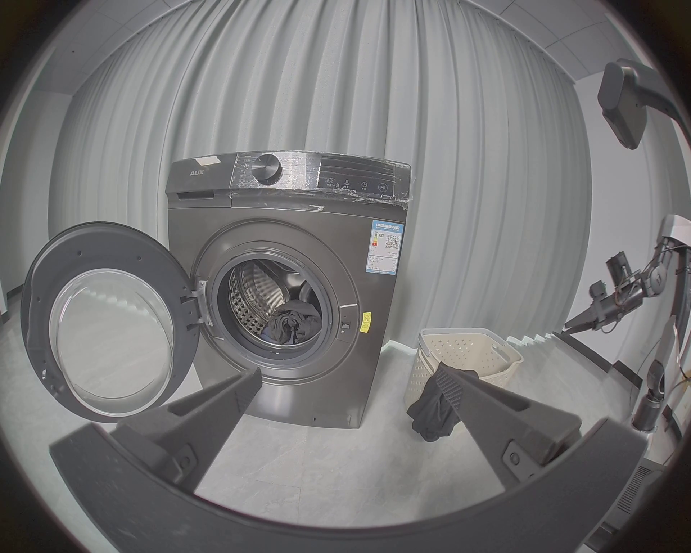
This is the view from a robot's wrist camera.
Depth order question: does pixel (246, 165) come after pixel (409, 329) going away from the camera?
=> no
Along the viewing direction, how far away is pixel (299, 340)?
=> 0.552 m
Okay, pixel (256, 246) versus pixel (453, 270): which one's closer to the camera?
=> pixel (256, 246)
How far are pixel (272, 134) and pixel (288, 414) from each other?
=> 1.243 m
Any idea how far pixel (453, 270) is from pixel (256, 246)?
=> 1.019 m
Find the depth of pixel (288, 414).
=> 0.542 m
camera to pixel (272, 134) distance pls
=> 0.778 m
